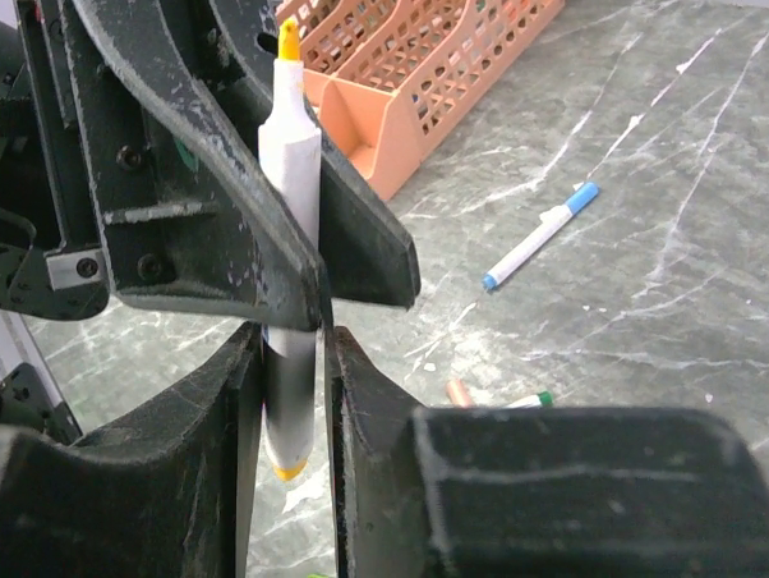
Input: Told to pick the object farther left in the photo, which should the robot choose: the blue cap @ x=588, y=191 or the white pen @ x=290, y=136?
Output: the white pen
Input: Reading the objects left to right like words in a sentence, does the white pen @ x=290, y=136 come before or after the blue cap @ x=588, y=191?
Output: before
